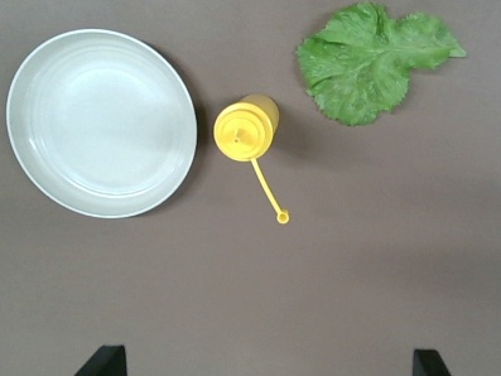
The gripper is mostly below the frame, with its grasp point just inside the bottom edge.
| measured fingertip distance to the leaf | 40 centimeters |
